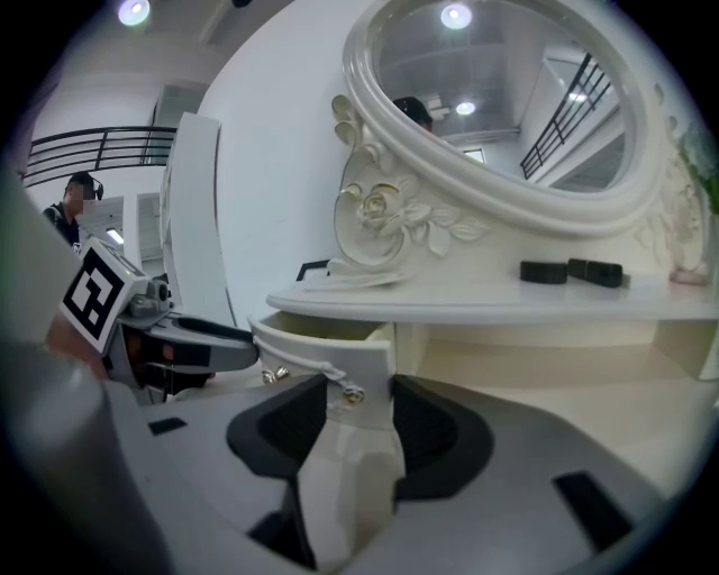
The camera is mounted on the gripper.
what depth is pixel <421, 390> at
7.3 cm.
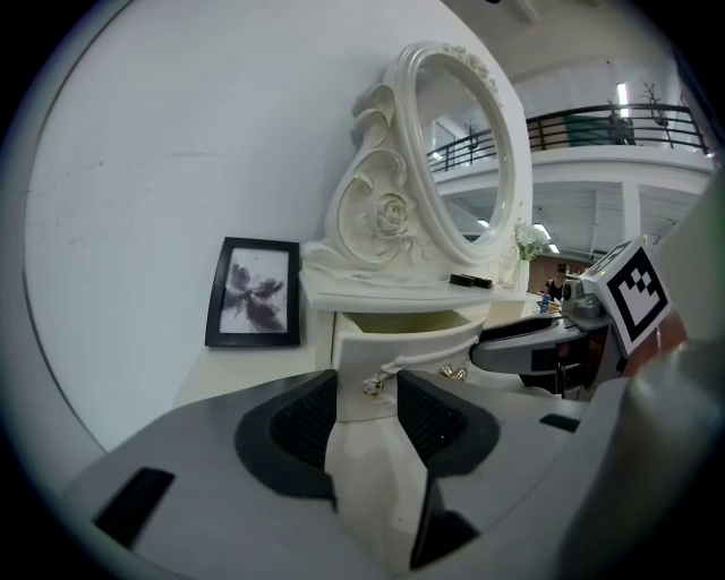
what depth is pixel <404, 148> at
22.7 cm.
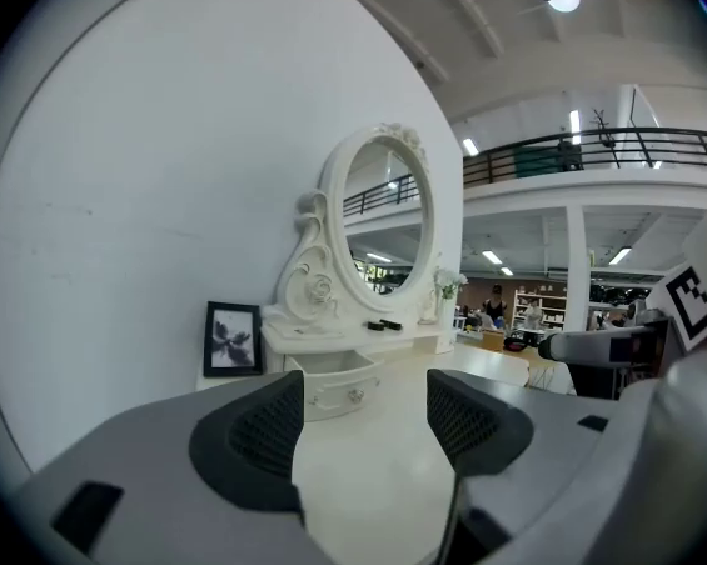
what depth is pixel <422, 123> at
75.3 cm.
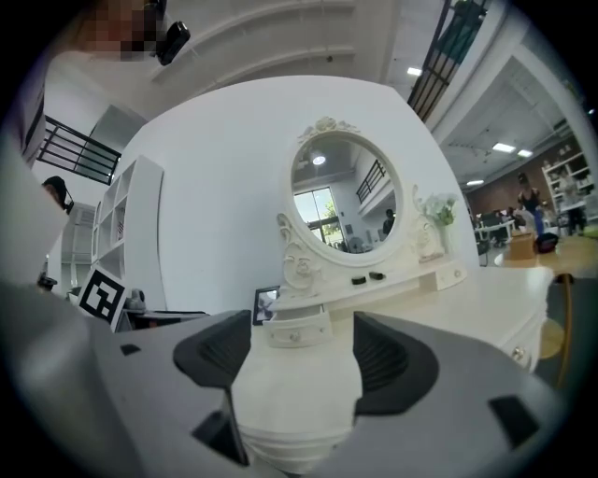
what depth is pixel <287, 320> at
31.1 cm.
